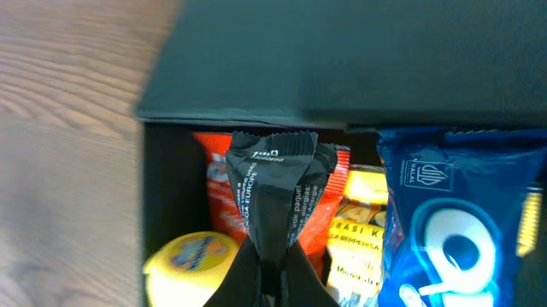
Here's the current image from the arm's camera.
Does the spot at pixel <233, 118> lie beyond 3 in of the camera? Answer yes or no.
yes
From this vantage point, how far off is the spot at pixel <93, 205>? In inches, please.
approx. 11.9 in
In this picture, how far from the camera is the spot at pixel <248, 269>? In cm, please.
approx. 7.0 cm
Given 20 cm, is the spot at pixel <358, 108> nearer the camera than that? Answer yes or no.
yes
